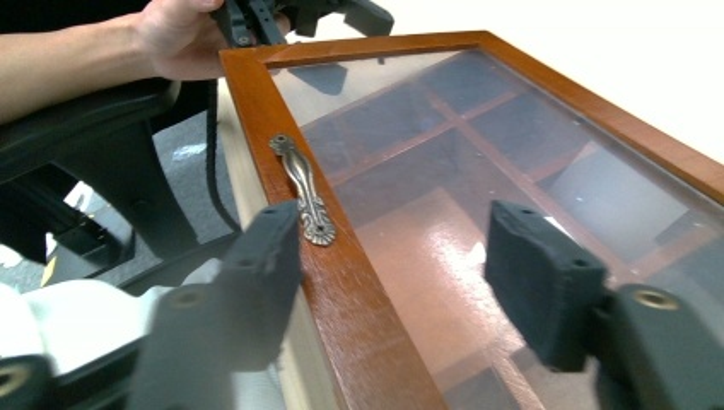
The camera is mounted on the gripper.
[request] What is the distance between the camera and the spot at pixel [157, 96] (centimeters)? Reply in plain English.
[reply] The z-distance from the camera to the spot at pixel [157, 96] is 35.5 centimeters.
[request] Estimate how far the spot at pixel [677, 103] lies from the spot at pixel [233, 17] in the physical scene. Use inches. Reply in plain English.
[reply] The spot at pixel [233, 17] and the spot at pixel [677, 103] sit about 12.6 inches from each other.
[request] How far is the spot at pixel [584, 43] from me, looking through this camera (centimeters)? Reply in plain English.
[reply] Seen from the camera, the spot at pixel [584, 43] lies at a depth of 33.4 centimeters.
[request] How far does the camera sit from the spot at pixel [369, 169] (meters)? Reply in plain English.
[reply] The spot at pixel [369, 169] lies at roughly 0.186 meters from the camera.
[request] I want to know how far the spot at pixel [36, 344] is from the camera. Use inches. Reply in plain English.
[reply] The camera is separated from the spot at pixel [36, 344] by 10.5 inches.
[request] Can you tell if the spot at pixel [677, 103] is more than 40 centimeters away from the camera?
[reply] no
